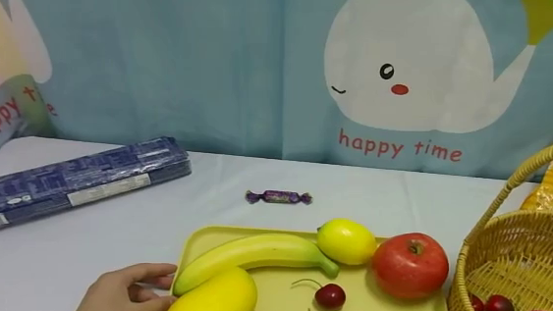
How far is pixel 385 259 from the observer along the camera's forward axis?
0.464 meters

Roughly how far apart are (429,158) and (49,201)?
50.9 cm

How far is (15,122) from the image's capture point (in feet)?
2.374

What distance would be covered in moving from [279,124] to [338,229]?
216 mm

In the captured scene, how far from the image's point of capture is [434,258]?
0.458 m

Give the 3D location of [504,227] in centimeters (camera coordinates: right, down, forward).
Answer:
(26.8, 9.2, 50.6)

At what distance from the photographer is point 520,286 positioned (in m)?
0.490

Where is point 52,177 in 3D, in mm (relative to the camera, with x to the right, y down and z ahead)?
(-272, 33, 598)

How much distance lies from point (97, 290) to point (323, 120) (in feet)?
1.258

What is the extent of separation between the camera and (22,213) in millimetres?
569

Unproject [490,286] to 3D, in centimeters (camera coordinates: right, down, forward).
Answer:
(25.4, 17.1, 49.9)

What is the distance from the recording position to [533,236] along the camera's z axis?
0.522 m

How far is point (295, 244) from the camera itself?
50.9 cm

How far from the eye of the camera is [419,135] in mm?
643

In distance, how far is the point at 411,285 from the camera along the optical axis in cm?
45.6
